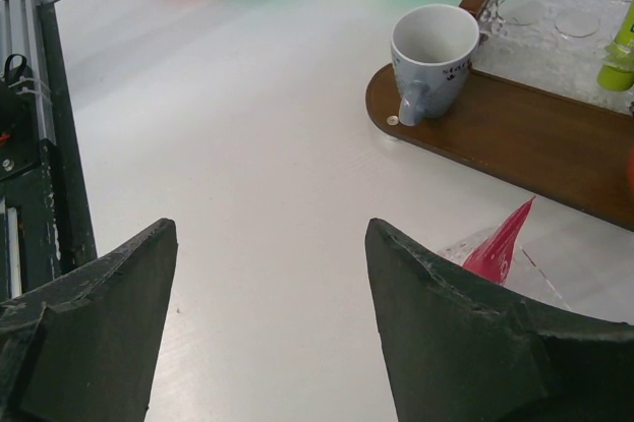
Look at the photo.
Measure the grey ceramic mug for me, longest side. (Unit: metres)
Taking its longest dimension, the grey ceramic mug measures about 0.097 meters.

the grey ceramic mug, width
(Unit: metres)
Side to side, the width of the grey ceramic mug is about 0.058 meters.

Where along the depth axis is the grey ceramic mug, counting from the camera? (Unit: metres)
From the viewpoint of this photo, the grey ceramic mug is 0.380 meters away.

